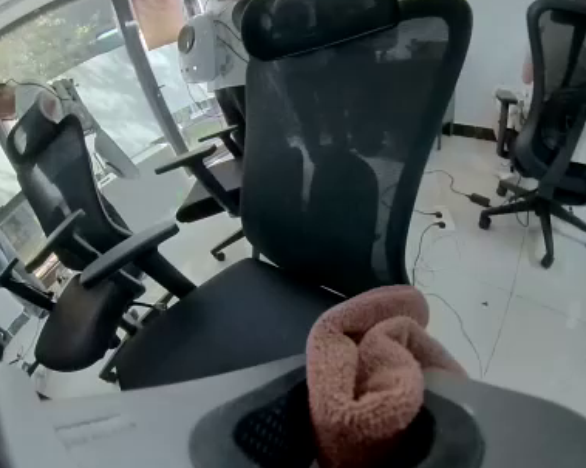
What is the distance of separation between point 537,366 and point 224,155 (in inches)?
145.54

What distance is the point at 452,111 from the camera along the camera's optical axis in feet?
5.699

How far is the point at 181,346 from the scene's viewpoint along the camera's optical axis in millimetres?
453

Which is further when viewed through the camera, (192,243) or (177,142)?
(177,142)

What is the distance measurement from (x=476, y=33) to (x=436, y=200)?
1552mm

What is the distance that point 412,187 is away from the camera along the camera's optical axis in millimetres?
302

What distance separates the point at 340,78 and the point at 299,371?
1.428 feet

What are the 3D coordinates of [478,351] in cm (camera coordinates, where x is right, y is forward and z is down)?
(60.6, 57.9, 40.7)

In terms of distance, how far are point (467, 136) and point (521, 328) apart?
1986 mm

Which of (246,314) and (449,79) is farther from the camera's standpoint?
(246,314)

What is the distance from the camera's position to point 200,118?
2.997 metres

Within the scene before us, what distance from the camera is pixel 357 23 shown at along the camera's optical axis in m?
0.292

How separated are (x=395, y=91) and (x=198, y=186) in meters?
1.097

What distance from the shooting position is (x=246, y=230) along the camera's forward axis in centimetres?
64.8

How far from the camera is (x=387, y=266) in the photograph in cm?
35.8

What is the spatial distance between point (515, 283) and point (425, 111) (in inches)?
35.70

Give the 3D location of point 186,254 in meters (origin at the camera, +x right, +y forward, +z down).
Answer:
(-0.733, 1.589, 0.134)

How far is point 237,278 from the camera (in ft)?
1.968

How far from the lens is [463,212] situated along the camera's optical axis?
105.9cm

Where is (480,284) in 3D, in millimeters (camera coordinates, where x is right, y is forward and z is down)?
(746, 743, 212)

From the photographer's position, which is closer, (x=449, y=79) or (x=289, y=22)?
(x=449, y=79)

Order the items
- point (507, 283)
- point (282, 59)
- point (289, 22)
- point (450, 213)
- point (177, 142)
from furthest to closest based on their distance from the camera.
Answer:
point (177, 142) → point (450, 213) → point (507, 283) → point (282, 59) → point (289, 22)

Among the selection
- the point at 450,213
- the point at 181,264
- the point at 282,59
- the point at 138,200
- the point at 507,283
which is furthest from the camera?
the point at 138,200
